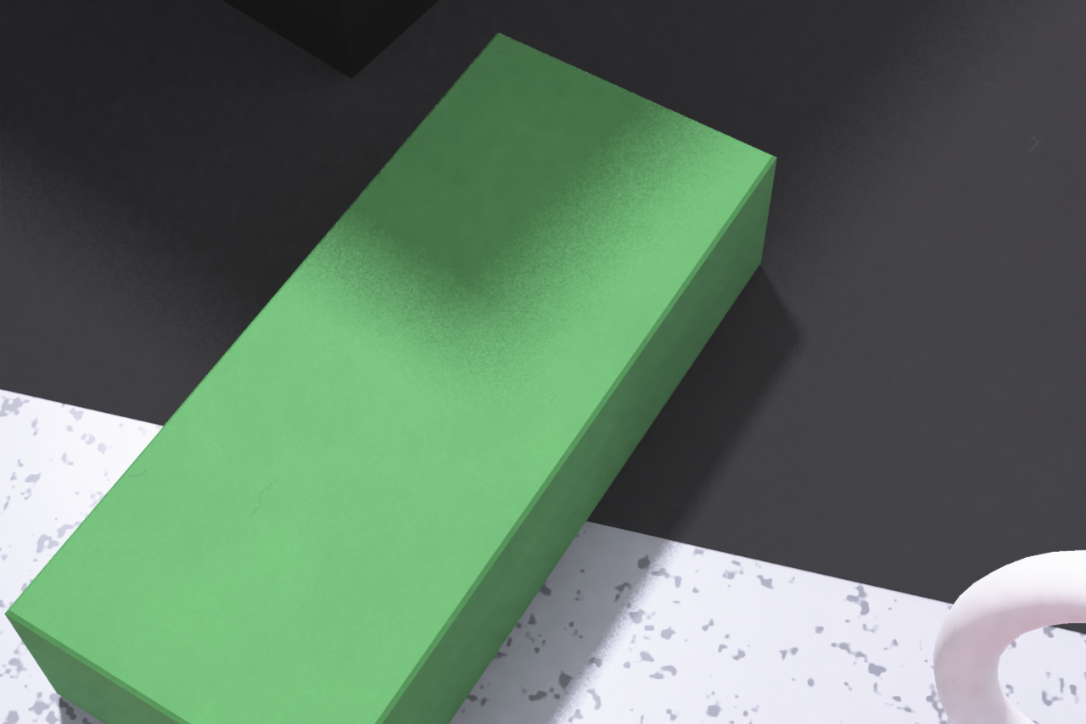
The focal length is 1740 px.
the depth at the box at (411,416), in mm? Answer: It's roughly 314 millimeters from the lens.
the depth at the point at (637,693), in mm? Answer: It's roughly 325 millimeters from the lens.
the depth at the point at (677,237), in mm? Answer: It's roughly 335 millimeters from the lens.
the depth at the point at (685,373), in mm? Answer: It's roughly 361 millimeters from the lens.
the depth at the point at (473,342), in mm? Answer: It's roughly 323 millimeters from the lens.
